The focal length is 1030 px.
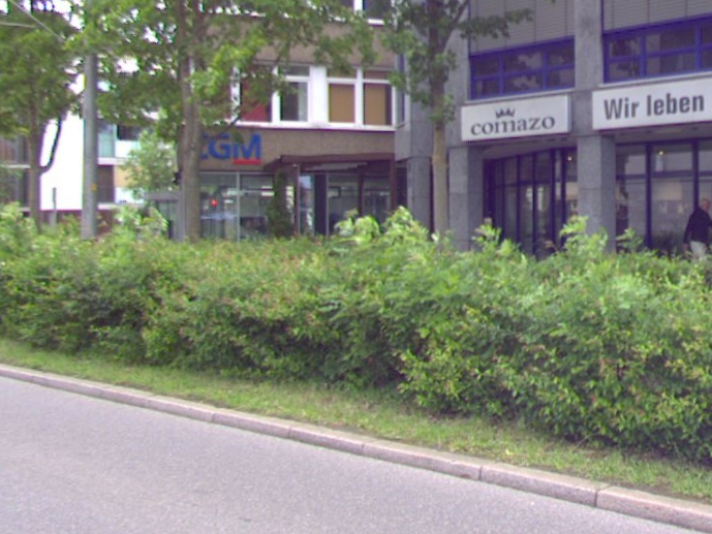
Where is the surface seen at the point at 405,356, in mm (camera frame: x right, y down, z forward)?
(390, 652, 7836)

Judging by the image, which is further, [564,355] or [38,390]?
[38,390]

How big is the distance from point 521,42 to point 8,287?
1100 cm

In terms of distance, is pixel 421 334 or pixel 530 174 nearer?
pixel 421 334

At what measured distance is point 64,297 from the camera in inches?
500

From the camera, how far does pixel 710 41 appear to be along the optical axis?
1693 cm

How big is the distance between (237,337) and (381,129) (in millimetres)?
24242

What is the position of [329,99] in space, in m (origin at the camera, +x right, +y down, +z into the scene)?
(-0.77, -5.14, 33.27)

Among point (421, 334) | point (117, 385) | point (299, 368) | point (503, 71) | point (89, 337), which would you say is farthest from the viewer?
point (503, 71)

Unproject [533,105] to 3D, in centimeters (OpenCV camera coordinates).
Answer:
(347, -307, 2000)

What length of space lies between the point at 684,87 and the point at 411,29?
488 centimetres

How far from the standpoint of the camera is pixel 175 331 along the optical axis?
35.6ft

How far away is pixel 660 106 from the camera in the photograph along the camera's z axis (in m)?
17.4

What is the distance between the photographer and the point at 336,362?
9.13 meters

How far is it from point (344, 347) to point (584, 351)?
2777 millimetres

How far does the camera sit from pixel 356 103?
33.3 meters

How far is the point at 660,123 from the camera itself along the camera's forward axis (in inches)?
685

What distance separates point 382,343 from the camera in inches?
338

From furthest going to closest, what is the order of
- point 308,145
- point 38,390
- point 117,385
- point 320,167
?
point 308,145
point 320,167
point 38,390
point 117,385

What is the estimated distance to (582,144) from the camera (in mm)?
19210

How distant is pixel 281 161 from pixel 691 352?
90.7 ft

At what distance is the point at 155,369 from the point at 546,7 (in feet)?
39.6
